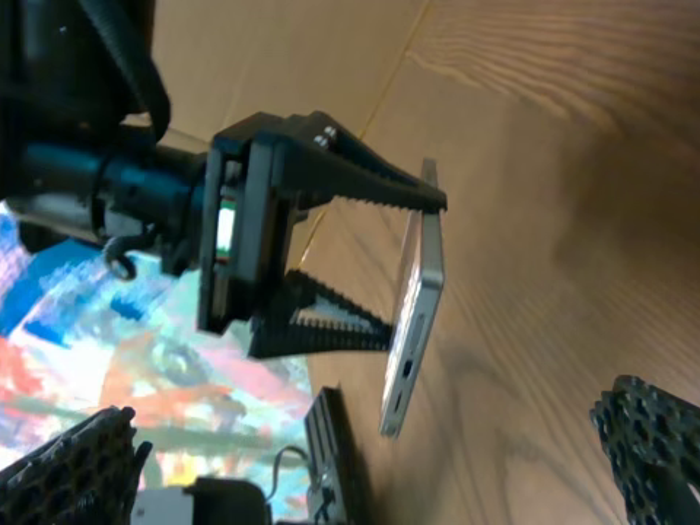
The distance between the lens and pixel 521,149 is 40.8 cm.
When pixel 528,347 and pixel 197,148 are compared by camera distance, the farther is pixel 197,148.
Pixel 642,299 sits 27.0 cm from the camera.
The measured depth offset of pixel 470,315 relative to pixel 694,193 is 14.3 cm.
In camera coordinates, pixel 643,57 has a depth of 31.9 cm.
